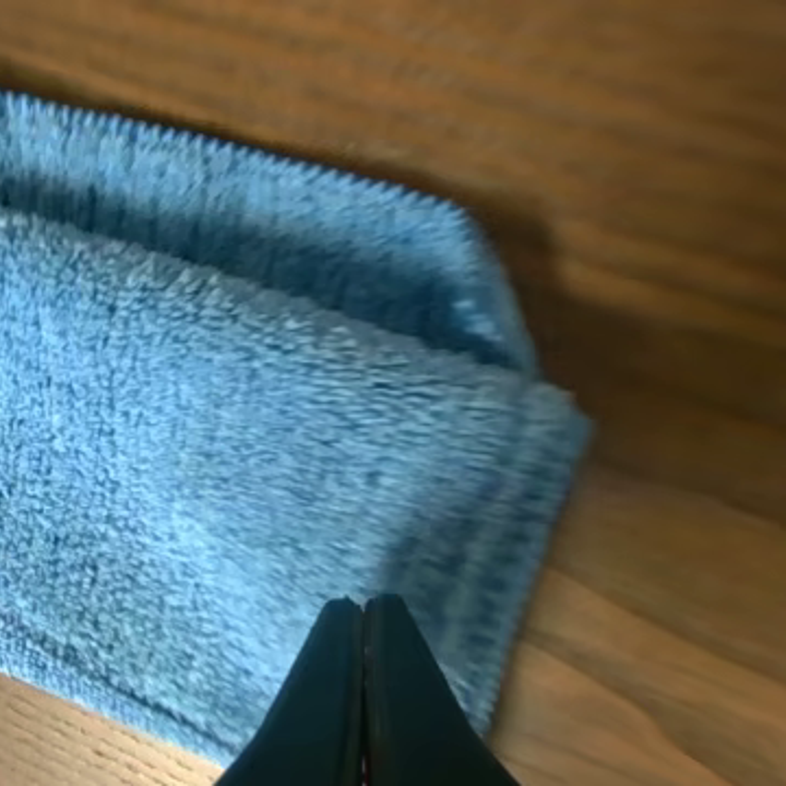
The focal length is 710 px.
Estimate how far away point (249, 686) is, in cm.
14.0
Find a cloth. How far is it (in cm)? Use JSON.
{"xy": [110, 400], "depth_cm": 13.6}
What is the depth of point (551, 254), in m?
0.120
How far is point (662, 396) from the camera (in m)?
0.118
